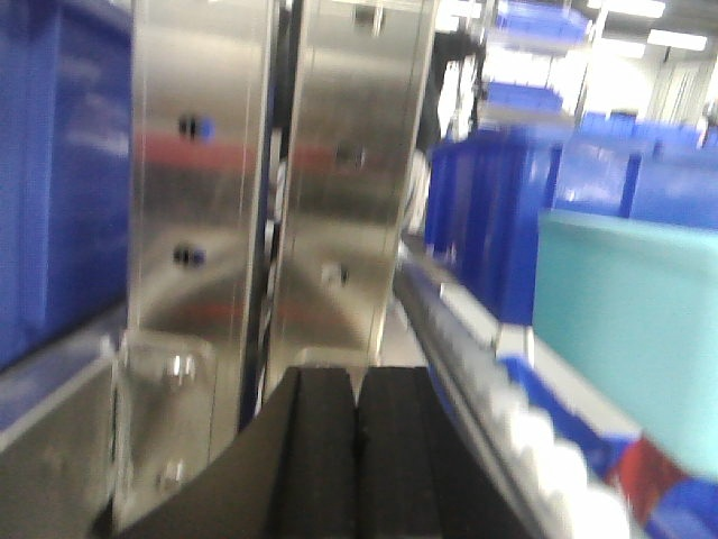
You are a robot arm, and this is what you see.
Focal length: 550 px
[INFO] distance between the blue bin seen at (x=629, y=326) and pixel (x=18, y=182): 31.9 cm.
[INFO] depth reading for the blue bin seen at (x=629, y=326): 31.3 cm.
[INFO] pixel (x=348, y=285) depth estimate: 27.4 cm.
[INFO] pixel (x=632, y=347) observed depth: 30.8 cm.
